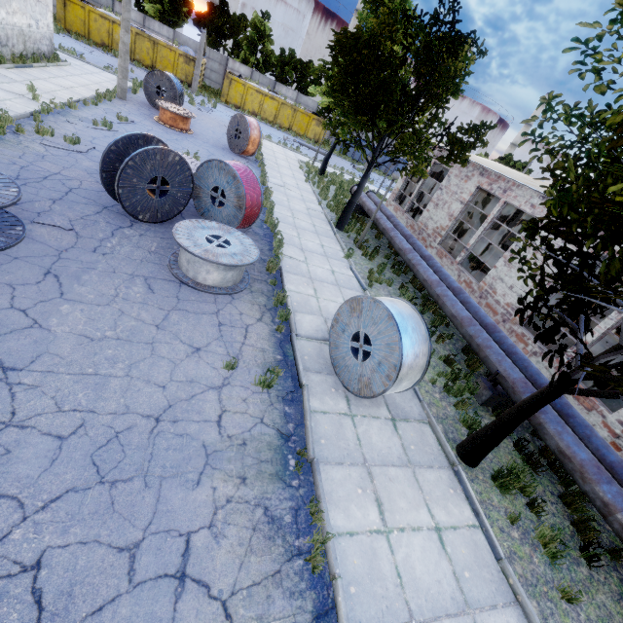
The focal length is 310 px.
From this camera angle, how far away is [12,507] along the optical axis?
3318 millimetres

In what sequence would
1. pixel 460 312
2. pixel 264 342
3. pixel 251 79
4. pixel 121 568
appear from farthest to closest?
pixel 251 79 → pixel 460 312 → pixel 264 342 → pixel 121 568

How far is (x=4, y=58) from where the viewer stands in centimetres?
1386

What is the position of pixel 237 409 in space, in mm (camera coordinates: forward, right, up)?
(5305, -1268, -1666)

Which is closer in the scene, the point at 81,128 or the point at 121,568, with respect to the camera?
the point at 121,568

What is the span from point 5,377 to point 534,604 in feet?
27.6

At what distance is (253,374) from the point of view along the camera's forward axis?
19.6 feet

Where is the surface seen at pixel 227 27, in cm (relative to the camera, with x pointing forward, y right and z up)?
(3862, -1044, 3518)

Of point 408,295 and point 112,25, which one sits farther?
point 112,25

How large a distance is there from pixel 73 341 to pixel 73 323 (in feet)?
1.37

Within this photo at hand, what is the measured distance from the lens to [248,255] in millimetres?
7734

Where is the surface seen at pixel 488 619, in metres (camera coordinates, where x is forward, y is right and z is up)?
(4.33, 2.45, -4.28)

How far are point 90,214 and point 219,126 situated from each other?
18551 mm

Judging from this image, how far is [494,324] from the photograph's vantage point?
974cm

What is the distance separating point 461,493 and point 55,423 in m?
6.69

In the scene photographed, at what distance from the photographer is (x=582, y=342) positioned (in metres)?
4.43

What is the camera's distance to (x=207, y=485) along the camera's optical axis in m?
4.23

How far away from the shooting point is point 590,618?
4.93 meters

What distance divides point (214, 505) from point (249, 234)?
8558 millimetres

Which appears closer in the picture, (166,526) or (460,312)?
(166,526)

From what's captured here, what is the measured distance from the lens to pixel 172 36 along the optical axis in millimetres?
34031

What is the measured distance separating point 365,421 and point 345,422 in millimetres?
493

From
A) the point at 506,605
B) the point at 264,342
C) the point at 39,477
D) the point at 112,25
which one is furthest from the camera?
the point at 112,25
